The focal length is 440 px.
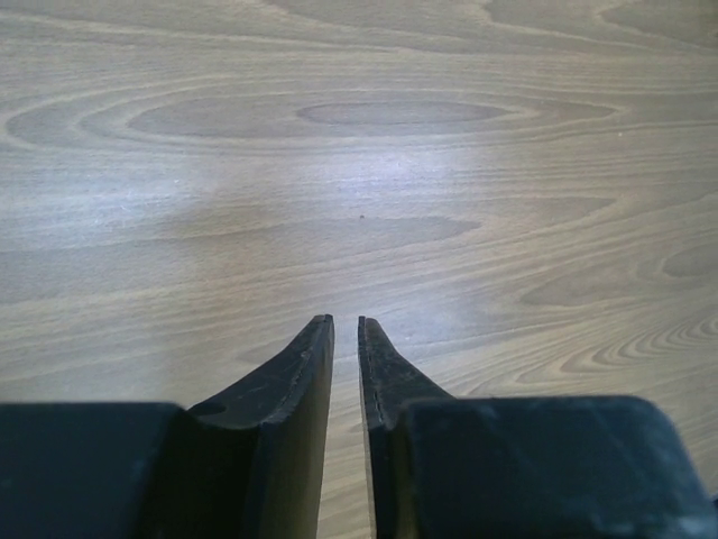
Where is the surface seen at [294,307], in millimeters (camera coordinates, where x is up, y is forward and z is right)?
(-20, 286, -44)

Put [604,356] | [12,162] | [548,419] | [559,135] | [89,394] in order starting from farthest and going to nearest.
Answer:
1. [604,356]
2. [559,135]
3. [89,394]
4. [12,162]
5. [548,419]

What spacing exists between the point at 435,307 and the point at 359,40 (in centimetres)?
18.6

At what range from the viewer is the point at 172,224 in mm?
255

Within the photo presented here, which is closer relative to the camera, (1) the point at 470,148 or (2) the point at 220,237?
(2) the point at 220,237

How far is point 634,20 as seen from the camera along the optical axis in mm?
350

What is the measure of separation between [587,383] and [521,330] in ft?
0.302

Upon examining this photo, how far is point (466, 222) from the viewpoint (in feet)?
1.051

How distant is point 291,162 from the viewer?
273 mm

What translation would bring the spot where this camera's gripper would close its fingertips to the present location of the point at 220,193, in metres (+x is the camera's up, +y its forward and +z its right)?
(0.065, 0.112, -0.079)

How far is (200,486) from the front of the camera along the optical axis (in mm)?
42

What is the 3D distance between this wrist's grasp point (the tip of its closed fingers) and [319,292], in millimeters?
142

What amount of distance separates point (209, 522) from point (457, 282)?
0.293 metres

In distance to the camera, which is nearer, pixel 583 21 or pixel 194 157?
pixel 194 157

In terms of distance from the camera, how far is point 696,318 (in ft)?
1.374

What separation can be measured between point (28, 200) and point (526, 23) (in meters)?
0.342

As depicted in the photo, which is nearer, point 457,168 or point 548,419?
point 548,419

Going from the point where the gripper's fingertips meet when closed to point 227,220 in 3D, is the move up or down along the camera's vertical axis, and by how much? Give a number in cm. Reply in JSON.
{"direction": "up", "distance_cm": 5.0}

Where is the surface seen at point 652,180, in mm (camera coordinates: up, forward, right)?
(83, 378, 252)

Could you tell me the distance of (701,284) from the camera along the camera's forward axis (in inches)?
16.36

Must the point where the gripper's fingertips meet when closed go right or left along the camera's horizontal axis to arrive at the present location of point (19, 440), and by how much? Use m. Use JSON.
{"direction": "left", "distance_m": 0.020}

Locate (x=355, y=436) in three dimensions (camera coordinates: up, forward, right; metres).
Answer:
(-0.114, 0.312, -0.005)

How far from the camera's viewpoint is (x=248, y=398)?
0.079 meters

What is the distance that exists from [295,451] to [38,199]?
0.771 feet

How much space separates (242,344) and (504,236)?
0.205 meters

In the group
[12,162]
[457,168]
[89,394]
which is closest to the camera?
[12,162]

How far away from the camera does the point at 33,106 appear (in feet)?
0.740
